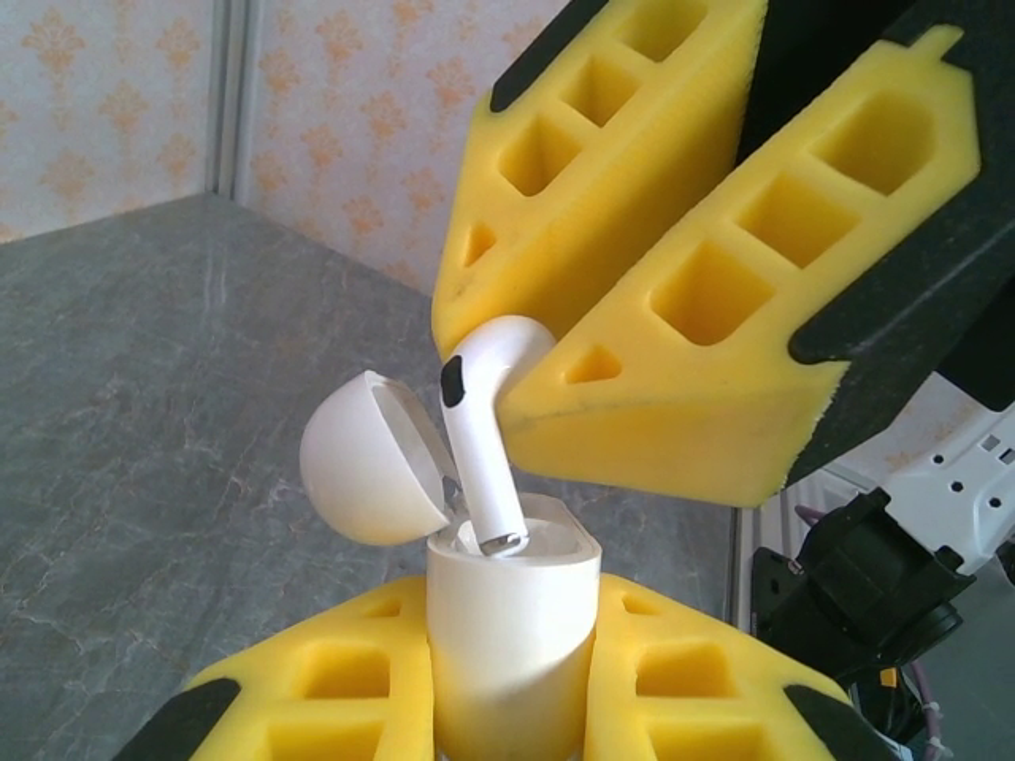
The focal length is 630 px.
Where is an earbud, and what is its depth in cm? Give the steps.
Location: (484, 428)
Edge pixels: (474, 532), (502, 318)
Apparent size = √((502 - 474)² + (532 - 318)²) = 216 px
Actual size ≈ 2.8 cm
Distance = focal length × actual size / apparent size = 630 × 2.8 / 216 = 8.2 cm
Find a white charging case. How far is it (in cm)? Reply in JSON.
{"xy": [511, 633], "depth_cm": 6.6}
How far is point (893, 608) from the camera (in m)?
0.359
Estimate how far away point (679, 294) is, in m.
0.075
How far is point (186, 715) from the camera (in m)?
0.057
